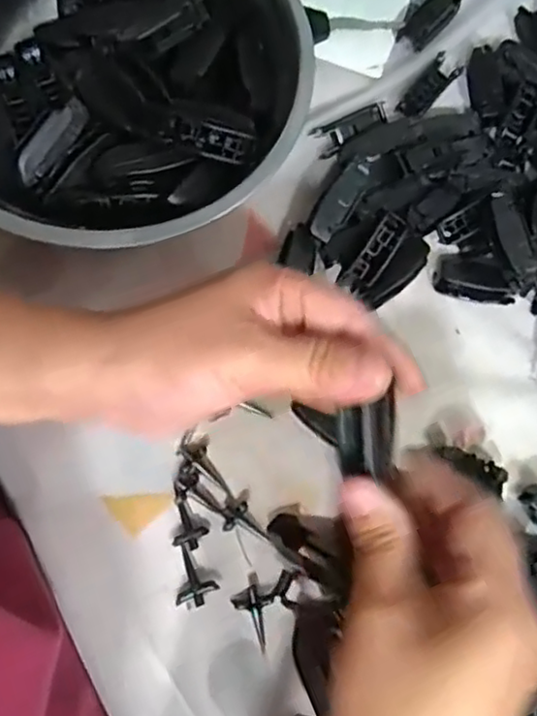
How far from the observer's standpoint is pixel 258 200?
1.168ft

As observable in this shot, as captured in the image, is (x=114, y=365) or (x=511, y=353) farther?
(x=511, y=353)

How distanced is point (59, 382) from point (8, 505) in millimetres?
113

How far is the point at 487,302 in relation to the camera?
0.365 m

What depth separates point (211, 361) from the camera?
0.753 ft

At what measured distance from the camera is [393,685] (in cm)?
20.6

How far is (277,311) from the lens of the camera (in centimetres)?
24.3

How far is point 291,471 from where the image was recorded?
34.4 centimetres

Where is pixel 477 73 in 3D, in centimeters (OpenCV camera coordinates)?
(12.9, -17.5, 38.4)

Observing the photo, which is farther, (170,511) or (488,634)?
(170,511)

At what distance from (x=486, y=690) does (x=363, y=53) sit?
0.338 m

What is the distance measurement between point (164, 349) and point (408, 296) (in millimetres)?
177

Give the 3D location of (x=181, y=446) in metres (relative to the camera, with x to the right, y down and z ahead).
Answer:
(-0.044, 0.045, 0.342)

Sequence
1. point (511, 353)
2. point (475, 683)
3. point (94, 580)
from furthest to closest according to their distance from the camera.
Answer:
point (511, 353) → point (94, 580) → point (475, 683)

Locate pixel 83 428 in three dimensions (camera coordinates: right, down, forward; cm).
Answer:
(-9.1, 3.5, 33.0)

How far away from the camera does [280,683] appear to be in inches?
12.74

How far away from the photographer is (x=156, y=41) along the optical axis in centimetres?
34.2

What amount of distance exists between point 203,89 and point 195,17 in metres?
0.040

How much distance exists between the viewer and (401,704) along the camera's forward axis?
0.667 feet

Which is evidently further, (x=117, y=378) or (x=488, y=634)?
(x=117, y=378)

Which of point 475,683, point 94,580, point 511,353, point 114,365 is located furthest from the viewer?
point 511,353

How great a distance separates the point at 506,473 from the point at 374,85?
23.6cm
